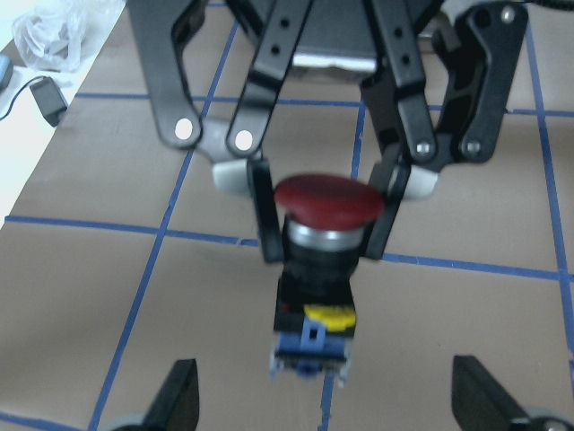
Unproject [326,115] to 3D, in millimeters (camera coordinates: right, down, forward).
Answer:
(51, -140, 585)

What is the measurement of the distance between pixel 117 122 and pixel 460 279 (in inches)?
20.29

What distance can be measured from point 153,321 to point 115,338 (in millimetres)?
47

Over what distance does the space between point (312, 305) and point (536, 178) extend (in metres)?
0.44

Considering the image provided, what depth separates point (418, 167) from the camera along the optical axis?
17.8cm

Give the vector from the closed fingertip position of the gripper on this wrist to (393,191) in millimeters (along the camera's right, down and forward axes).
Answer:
(33, -69, 23)

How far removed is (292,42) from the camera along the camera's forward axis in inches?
6.03

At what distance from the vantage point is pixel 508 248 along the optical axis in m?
0.47

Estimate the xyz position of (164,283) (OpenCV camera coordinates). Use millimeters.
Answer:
(-150, 81, 491)

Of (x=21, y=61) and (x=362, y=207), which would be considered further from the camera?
(x=21, y=61)

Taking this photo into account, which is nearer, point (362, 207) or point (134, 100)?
point (362, 207)

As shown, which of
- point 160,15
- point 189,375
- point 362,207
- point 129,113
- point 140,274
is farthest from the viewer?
point 129,113

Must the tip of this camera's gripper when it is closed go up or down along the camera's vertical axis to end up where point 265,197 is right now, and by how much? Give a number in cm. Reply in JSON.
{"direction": "up", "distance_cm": 6.6}

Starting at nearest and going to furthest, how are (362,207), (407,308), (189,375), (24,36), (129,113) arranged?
1. (189,375)
2. (362,207)
3. (407,308)
4. (129,113)
5. (24,36)

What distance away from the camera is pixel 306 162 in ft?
1.81

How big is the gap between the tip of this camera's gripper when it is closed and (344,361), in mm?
57

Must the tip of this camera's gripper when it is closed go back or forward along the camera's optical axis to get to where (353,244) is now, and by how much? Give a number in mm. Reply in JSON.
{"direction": "forward", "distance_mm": 28}

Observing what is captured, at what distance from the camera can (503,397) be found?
0.12m

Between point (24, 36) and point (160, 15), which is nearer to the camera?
point (160, 15)

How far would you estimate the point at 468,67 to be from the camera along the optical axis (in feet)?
0.57

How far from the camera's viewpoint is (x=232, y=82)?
63.0cm

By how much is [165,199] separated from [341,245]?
16.03 inches

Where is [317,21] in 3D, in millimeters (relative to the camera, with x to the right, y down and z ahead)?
(10, -72, 156)

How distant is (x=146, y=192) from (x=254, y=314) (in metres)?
0.23

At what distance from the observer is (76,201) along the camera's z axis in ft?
1.83

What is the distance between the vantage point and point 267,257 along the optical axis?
189 millimetres

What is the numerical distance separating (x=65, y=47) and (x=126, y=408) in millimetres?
591
